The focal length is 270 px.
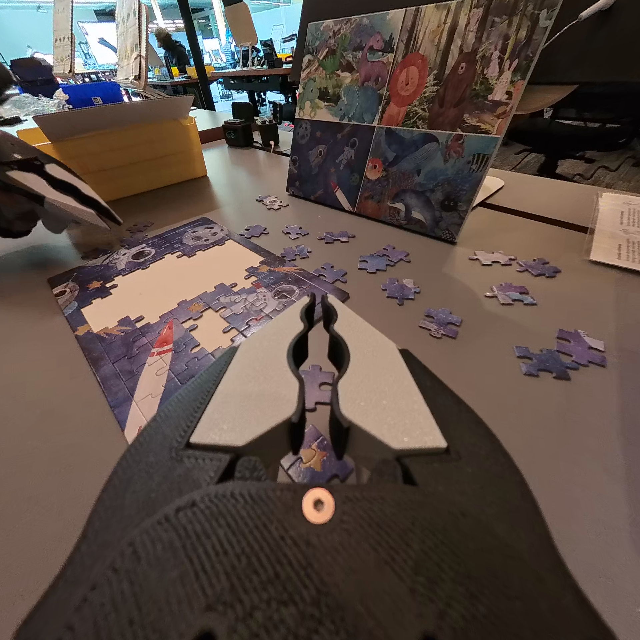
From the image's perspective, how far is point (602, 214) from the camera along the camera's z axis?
358mm

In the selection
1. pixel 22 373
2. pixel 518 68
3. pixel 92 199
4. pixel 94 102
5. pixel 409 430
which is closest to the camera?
pixel 409 430

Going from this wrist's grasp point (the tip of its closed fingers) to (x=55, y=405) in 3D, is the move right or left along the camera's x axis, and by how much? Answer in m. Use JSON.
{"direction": "left", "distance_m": 0.202}

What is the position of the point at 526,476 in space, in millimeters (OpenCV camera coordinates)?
(119, 90, 155)

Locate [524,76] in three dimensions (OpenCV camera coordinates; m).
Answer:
(0.195, -0.232, 0.256)

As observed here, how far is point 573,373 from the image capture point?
0.199m

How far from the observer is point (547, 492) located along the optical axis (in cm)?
14.9

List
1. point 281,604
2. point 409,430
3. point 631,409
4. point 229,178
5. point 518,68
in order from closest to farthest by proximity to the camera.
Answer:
point 281,604 → point 409,430 → point 631,409 → point 518,68 → point 229,178

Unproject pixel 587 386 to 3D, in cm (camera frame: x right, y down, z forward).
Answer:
(19.1, 4.7, 19.2)

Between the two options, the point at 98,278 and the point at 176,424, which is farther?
the point at 98,278

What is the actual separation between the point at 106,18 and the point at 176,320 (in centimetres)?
747.3

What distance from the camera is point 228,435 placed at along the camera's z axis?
6.6cm

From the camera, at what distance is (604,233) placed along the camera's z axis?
324mm

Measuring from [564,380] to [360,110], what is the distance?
0.387 m

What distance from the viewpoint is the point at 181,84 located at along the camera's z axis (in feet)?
10.925

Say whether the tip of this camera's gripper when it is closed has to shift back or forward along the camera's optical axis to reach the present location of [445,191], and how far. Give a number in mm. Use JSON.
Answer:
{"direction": "forward", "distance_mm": 170}

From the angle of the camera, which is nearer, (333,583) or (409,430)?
(333,583)

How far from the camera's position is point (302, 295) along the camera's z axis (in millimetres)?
280

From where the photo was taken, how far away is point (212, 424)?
0.225 feet

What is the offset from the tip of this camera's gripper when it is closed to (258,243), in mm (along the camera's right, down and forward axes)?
(-83, -89, 211)

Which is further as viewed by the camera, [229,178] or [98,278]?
[229,178]

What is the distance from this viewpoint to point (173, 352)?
0.235 meters

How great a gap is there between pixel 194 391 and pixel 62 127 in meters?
0.559

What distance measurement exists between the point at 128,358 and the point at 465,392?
0.904 ft

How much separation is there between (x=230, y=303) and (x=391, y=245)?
0.209 m

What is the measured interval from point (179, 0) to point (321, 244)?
1.695 m

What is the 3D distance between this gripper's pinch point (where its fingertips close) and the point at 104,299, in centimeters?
27.6
